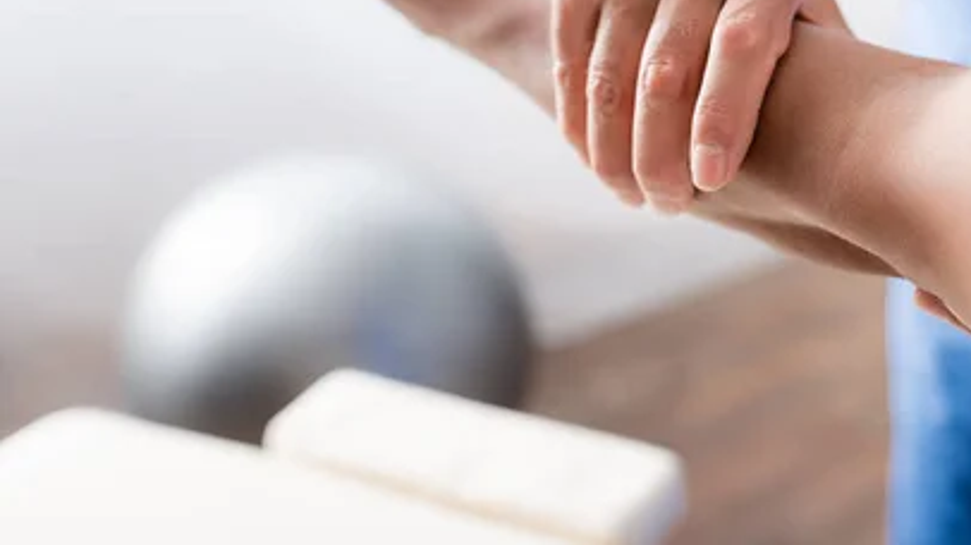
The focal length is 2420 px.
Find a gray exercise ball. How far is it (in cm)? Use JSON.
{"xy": [319, 295], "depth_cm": 376.3}
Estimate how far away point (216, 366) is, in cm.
374.6
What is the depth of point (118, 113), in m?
4.329
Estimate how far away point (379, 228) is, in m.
3.905
